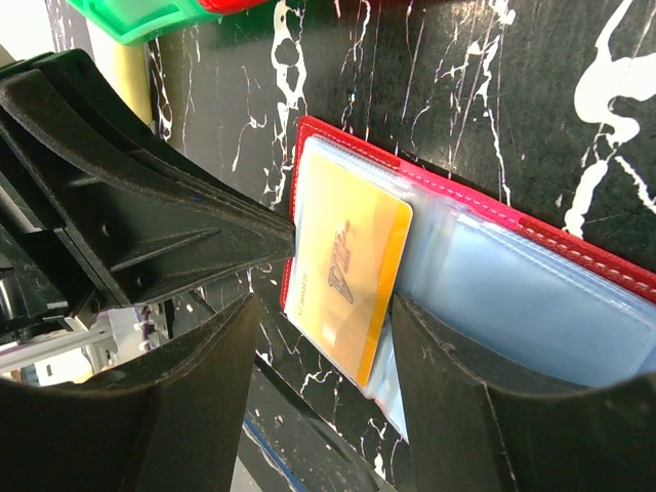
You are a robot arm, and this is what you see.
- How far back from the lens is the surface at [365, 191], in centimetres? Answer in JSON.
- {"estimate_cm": 14.2}
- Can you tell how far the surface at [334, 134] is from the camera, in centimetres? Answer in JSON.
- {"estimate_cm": 15.9}
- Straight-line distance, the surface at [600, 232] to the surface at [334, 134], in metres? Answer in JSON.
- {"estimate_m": 0.098}
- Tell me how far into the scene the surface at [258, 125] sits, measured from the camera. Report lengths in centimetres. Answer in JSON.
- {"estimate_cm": 20.1}
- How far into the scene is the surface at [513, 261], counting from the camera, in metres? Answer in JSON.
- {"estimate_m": 0.106}
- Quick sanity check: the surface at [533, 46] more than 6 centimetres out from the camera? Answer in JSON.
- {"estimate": true}
